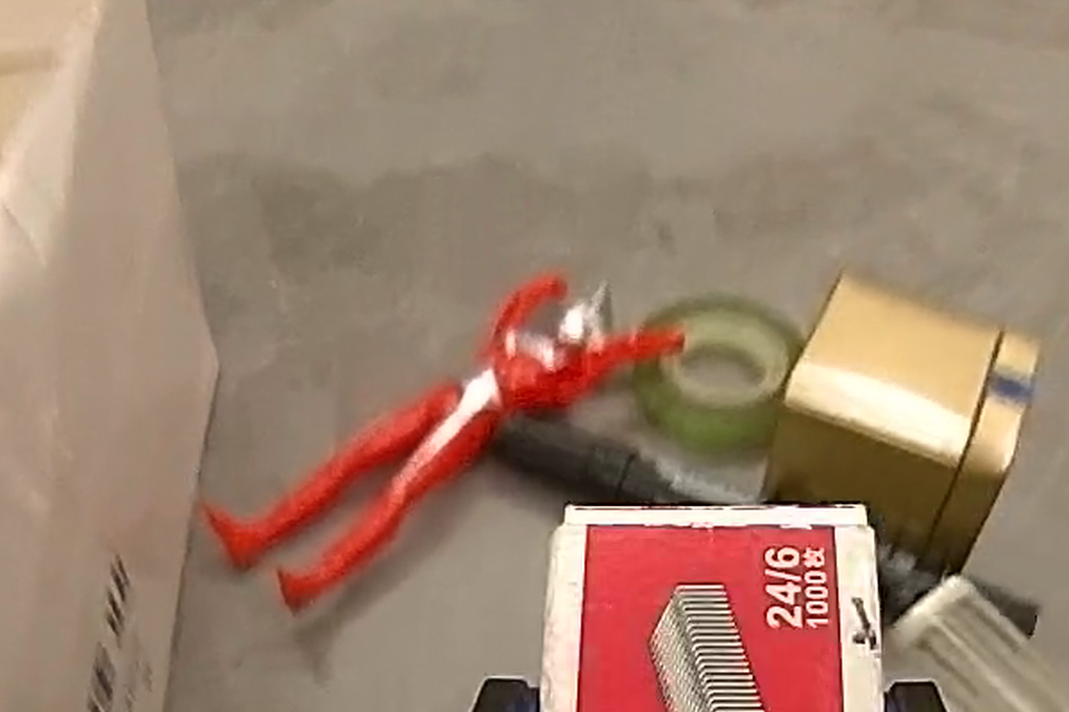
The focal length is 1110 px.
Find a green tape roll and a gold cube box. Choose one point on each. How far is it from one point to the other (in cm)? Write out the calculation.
Green tape roll: pixel (717, 399), depth ≈ 28.3 cm
Gold cube box: pixel (907, 399), depth ≈ 23.3 cm
Gap in the image plane ≈ 4.0 cm
Depth gap = 28.3 - 23.3 = 5.0 cm
Distance = sqrt(gap in the image plane^2 + depth gap^2) = sqrt(4.0^2 + 5.0^2) = 6.4 cm
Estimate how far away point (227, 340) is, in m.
0.29
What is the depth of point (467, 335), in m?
0.30
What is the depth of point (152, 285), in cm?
21.1
